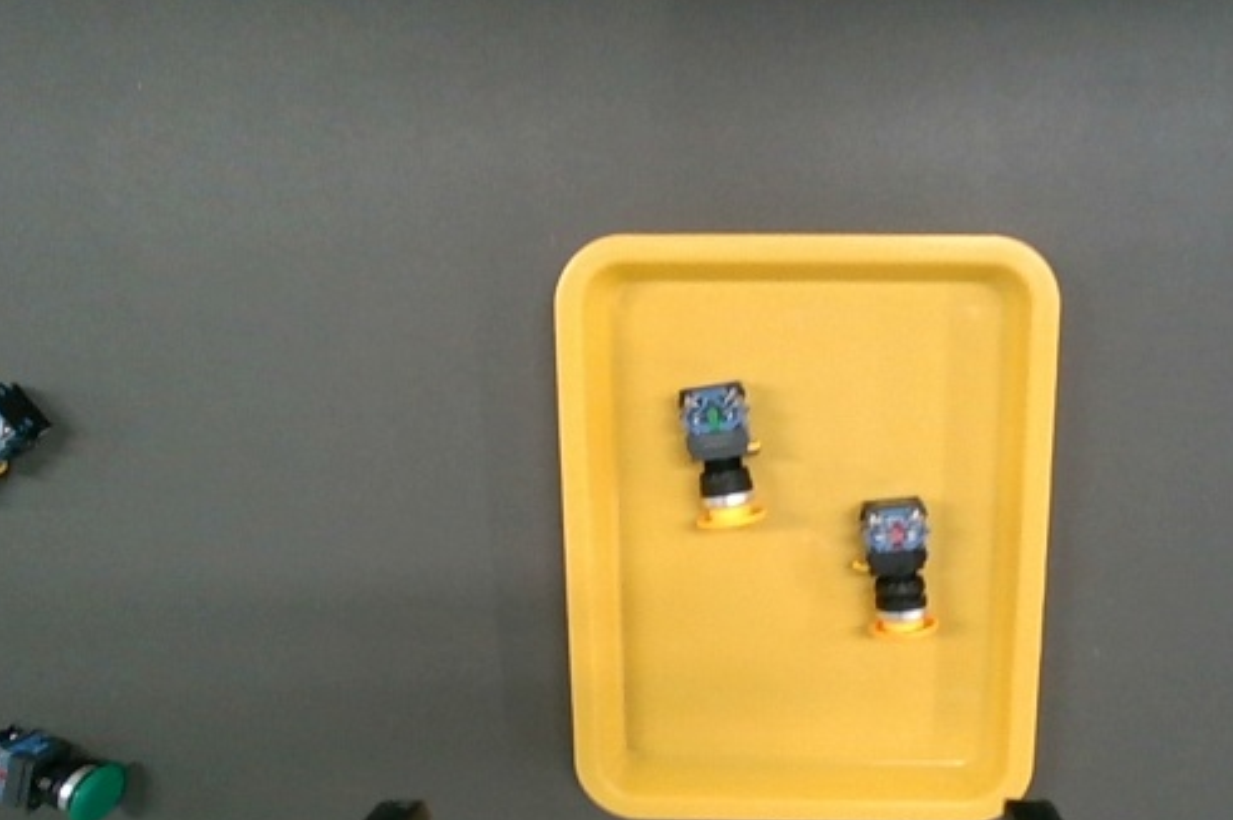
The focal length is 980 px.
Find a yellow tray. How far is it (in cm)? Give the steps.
Position in the image: (736, 690)
Endpoints: (564, 528), (1045, 528)
Size in pixels = 1045 - 564 = 481 px
Actual size ≈ 26.6 cm
Depth = focal length · actual size / size in pixels = 980 · 26.6 / 481 = 54.2 cm
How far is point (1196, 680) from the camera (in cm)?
57.5
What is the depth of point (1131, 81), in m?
0.512
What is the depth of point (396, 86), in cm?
52.7
